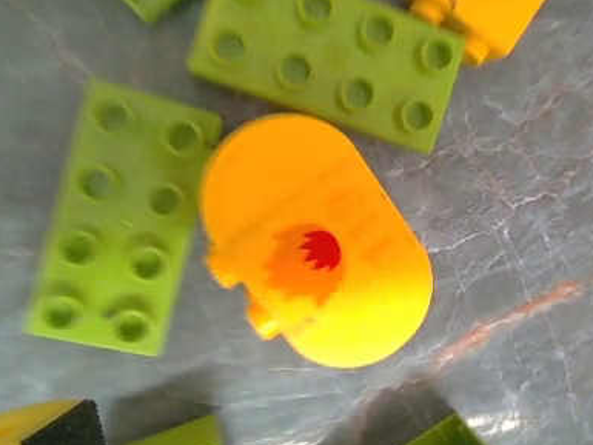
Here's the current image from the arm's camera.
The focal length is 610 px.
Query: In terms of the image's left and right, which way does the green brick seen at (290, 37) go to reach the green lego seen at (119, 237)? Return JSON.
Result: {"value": "left"}
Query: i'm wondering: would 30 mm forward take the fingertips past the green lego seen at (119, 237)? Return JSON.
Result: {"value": false}
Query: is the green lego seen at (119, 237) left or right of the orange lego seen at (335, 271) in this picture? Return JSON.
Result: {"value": "left"}
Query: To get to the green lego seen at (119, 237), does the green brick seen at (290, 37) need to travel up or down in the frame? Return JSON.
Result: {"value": "down"}
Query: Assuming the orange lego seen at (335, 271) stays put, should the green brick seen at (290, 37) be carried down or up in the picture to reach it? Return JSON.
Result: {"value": "down"}
